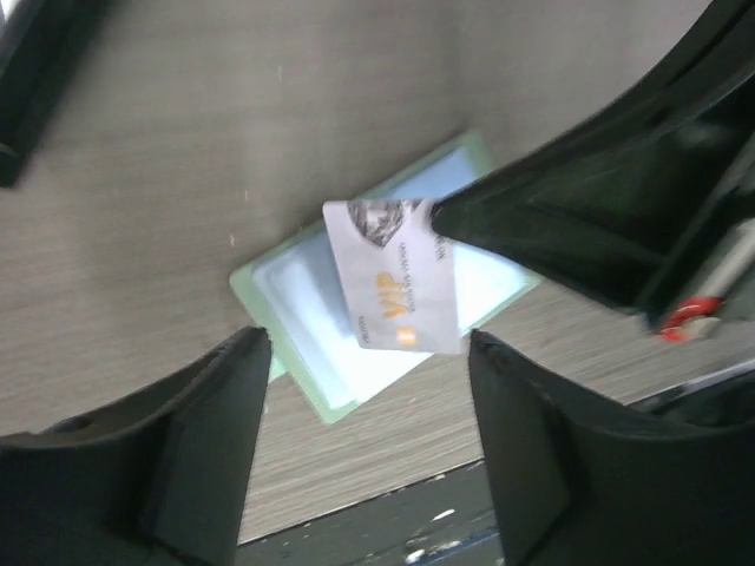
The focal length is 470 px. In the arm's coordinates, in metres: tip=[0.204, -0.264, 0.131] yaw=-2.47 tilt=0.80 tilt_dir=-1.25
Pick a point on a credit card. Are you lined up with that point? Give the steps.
Credit card: at (395, 277)
Where the gripper would land, going straight down: (304, 295)
Error right in the image ≈ 0.030 m
Error up in the image ≈ 0.014 m
Image right, in the arm's axes = (cos(yaw), sin(yaw)) = (cos(-2.47), sin(-2.47)) = (-0.783, -0.622)
Image up, in the arm's axes = (-sin(yaw), cos(yaw)) = (0.622, -0.783)
Move = error right × image right + error up × image up = 0.030 × (-0.783, -0.622) + 0.014 × (0.622, -0.783) = (-0.015, -0.030) m
New position = tip + move = (0.204, -0.264) + (-0.015, -0.030) = (0.189, -0.294) m
Distance to move = √((-0.015)² + (-0.030)²) = 0.034 m
Lined up (within 0.02 m)? 0.034 ≥ 0.02, so no
